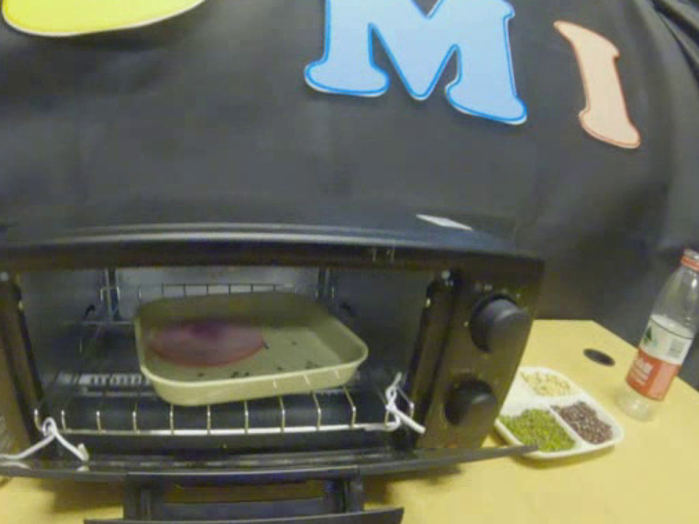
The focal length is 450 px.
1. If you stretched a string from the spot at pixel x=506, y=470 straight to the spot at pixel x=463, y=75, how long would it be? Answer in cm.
approx. 62.5 cm
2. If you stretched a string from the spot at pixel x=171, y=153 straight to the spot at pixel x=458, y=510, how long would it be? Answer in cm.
approx. 53.3 cm
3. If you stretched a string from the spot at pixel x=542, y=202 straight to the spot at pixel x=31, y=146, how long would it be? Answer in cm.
approx. 79.4 cm
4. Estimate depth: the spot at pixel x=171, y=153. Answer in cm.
approx. 51.8 cm
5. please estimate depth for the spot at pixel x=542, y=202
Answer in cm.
approx. 74.4 cm
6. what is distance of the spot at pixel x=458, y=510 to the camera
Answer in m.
approx. 0.267 m
